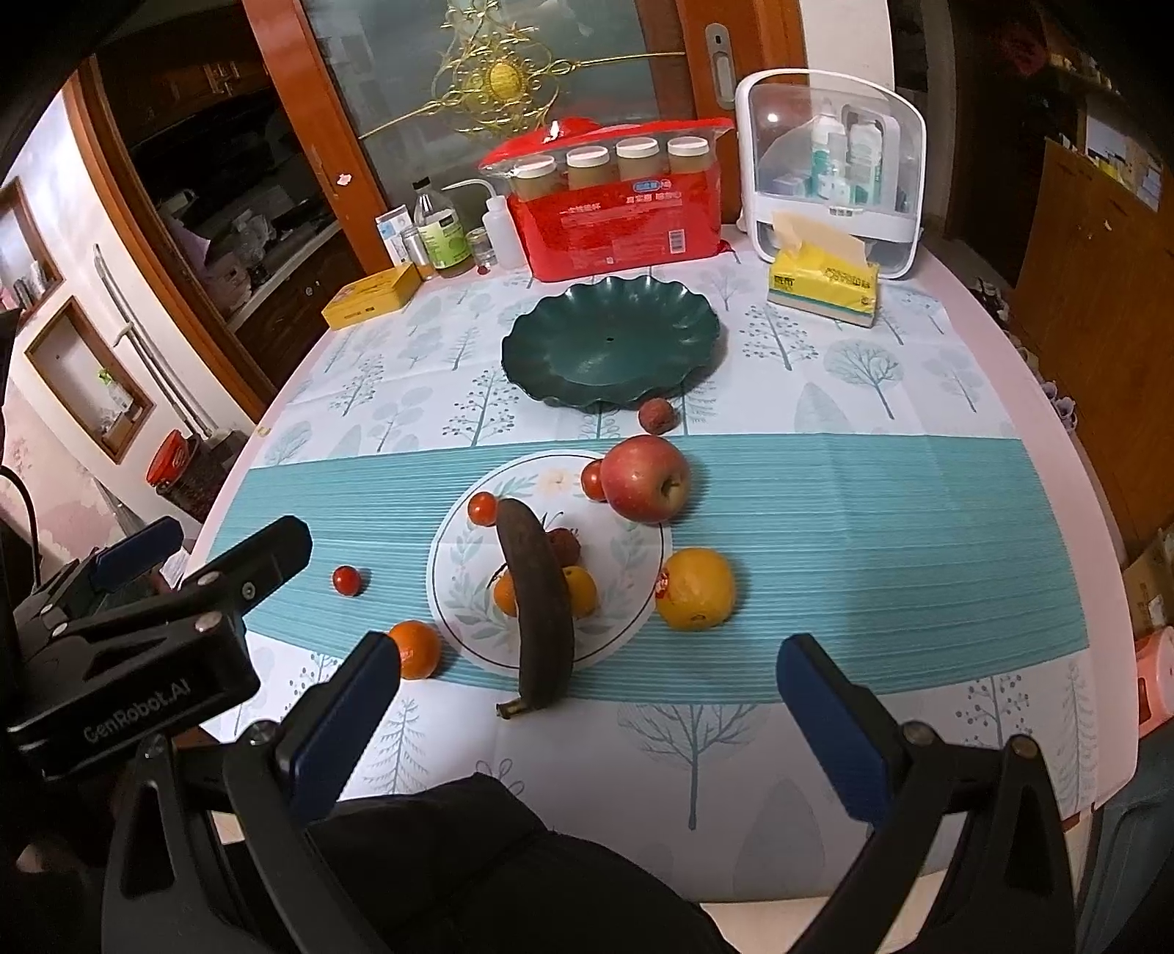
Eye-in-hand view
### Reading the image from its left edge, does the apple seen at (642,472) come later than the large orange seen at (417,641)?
yes

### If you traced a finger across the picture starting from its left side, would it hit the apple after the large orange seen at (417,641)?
yes

